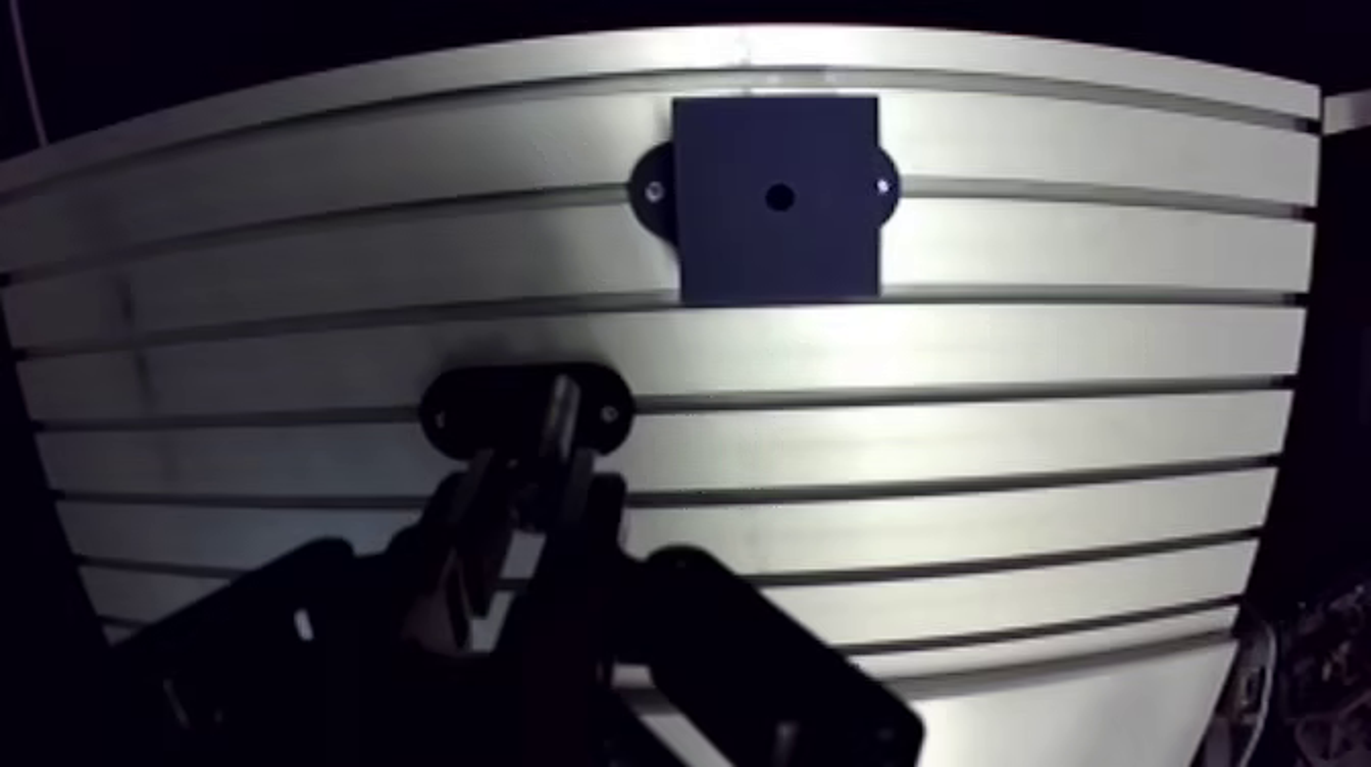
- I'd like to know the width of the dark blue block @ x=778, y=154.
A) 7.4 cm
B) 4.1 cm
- A
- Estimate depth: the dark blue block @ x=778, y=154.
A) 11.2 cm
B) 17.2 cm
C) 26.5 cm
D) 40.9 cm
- C
